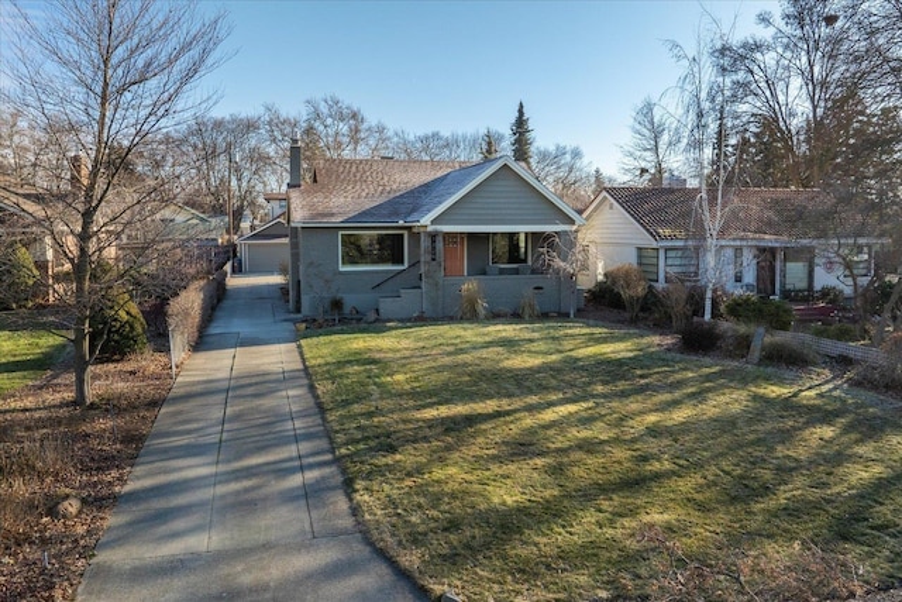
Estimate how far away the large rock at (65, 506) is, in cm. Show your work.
Endpoints: (53, 506), (82, 506)
Actual size ~ 25.6 cm
Apparent size = 82 - 53 = 29 px
Focal length ~ 620 px
Distance from the camera = focal length * actual size / apparent size = 620 * 25.6 / 29 = 547.3 cm
